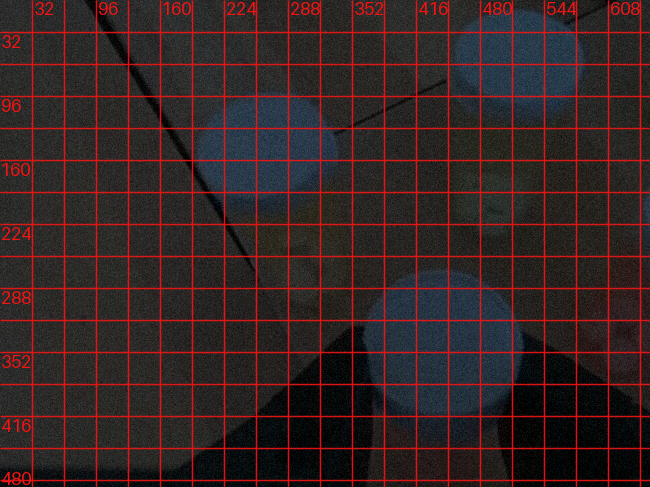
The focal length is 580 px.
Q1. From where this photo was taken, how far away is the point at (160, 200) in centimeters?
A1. 24.3 cm.

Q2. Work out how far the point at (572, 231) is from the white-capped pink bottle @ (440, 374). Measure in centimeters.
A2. 9.2 cm.

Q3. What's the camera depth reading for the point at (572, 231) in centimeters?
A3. 15.8 cm.

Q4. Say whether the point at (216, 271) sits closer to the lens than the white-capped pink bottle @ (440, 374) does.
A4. No.

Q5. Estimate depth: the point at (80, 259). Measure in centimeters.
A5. 23.5 cm.

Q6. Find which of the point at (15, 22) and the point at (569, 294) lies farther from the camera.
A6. The point at (15, 22).

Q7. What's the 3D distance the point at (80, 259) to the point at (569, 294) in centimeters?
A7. 18.4 cm.

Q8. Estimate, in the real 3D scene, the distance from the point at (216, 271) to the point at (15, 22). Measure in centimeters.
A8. 19.4 cm.

